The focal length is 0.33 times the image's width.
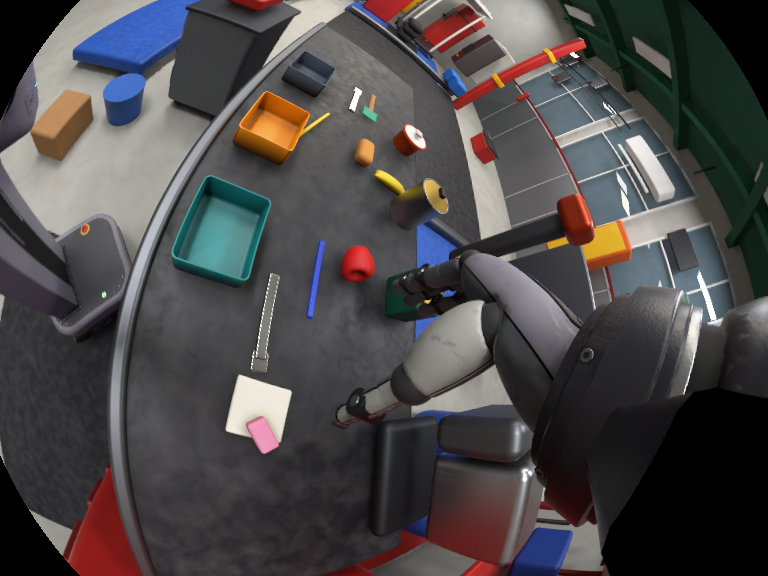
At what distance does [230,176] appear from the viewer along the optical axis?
0.333 metres

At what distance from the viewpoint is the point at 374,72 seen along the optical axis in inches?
28.99

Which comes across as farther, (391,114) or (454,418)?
(391,114)

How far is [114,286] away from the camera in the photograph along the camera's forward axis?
21.56 inches

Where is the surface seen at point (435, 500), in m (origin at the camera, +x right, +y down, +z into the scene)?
(0.078, 0.322, 0.281)

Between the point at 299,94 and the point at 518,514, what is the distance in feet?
2.913

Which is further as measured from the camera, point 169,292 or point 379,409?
point 169,292

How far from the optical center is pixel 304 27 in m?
1.895

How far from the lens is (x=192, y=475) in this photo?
0.200 metres

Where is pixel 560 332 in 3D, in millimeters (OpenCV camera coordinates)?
(46, 12, 55)

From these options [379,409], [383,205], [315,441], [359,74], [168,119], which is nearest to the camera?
[379,409]

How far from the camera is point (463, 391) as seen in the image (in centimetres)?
230.4

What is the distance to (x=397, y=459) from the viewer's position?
0.378m

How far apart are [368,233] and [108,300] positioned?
0.985 meters

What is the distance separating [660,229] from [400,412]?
17.291 ft

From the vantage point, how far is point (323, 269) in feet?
1.404

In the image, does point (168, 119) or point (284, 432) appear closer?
point (284, 432)

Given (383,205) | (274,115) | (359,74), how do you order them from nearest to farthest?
1. (274,115)
2. (383,205)
3. (359,74)

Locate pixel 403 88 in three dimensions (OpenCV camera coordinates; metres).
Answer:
(0.085, -0.871, 0.861)

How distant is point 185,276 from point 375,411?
32.1cm

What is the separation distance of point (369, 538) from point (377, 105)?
3.814ft

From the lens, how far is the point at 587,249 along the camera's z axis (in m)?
2.967

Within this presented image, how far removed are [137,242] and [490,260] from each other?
1434 millimetres
